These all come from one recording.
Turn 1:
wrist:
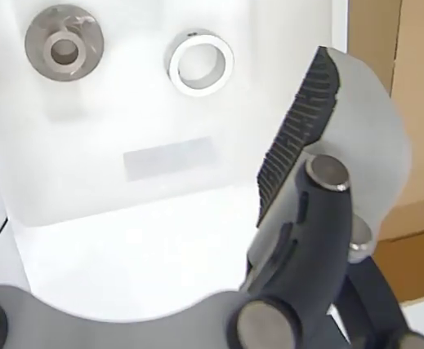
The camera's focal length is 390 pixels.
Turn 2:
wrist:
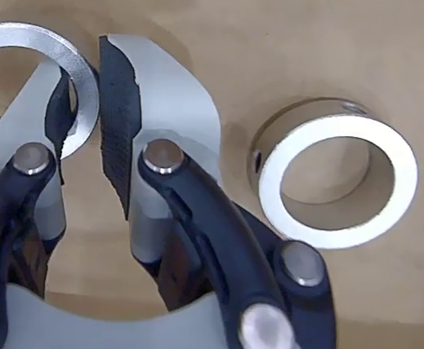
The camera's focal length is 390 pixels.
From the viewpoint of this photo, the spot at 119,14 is 0.120 metres away.
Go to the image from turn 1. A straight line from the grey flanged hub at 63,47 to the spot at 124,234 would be 0.189 metres long.
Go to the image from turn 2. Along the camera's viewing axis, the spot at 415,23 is 0.132 metres out.
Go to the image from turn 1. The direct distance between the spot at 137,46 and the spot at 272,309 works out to 0.242 metres.
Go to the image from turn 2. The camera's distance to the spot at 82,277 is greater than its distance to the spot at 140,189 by 0.088 metres.
